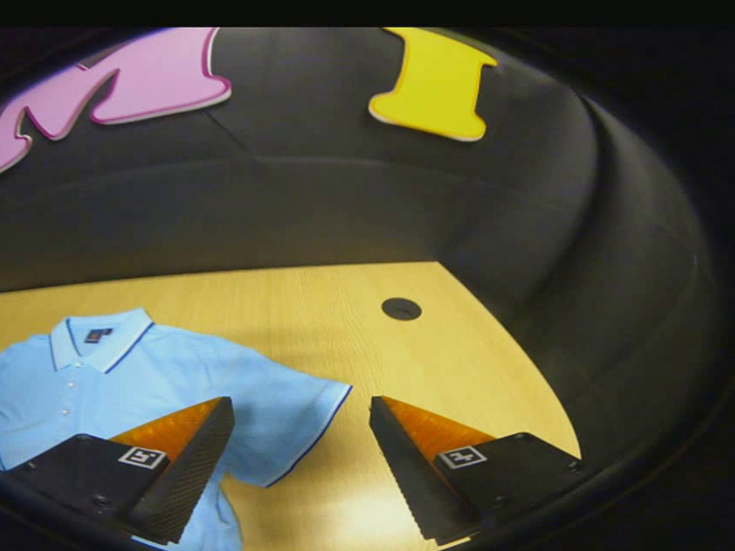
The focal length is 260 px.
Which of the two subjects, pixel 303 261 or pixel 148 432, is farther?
pixel 303 261

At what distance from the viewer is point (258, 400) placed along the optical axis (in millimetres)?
203

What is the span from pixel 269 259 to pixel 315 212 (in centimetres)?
11.7

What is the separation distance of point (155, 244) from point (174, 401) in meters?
0.273

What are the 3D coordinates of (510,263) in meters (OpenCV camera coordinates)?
(0.321, -0.041, 0.500)

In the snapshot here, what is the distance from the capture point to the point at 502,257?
0.496 metres

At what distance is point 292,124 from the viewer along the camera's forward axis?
9.84 inches

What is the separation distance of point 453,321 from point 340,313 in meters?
0.168

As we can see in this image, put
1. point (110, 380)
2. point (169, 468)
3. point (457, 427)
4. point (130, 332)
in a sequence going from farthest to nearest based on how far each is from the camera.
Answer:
1. point (130, 332)
2. point (110, 380)
3. point (457, 427)
4. point (169, 468)

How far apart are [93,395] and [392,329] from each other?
393 millimetres

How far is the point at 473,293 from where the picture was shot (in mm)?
553

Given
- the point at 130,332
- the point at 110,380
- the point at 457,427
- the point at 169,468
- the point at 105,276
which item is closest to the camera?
the point at 169,468

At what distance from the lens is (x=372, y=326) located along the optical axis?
331mm

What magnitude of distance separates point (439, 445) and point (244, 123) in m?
0.357

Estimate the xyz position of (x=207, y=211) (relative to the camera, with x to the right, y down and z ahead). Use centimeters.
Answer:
(-20.7, -10.8, 29.7)

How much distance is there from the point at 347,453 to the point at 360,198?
0.353 m

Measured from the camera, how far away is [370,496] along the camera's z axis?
137 millimetres

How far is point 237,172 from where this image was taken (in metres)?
0.273

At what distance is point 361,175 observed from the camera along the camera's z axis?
336mm

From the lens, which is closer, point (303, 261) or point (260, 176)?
point (260, 176)

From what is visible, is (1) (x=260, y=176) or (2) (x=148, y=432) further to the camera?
(1) (x=260, y=176)

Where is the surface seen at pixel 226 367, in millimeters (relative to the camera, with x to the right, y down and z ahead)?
(-142, 107, 225)

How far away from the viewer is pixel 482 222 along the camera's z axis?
18.04 inches
